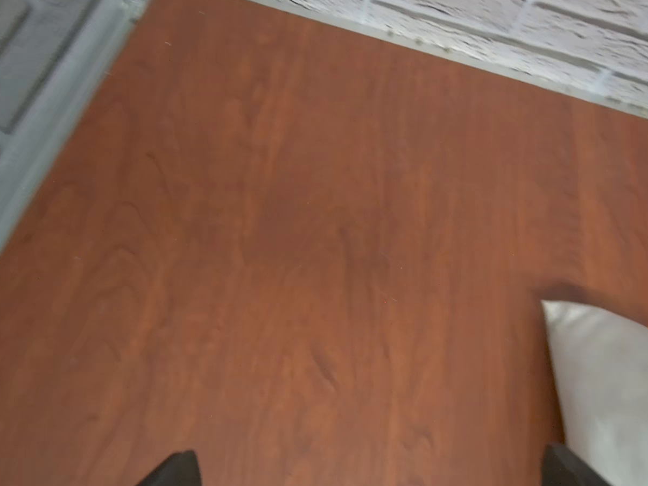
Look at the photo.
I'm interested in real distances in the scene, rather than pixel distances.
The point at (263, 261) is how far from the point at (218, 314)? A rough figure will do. 6 cm or so.
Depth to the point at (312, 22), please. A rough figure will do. The depth is 45 cm.
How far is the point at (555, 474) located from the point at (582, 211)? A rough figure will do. Approximately 38 cm.
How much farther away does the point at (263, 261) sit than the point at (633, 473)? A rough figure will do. Around 12 cm, I think.
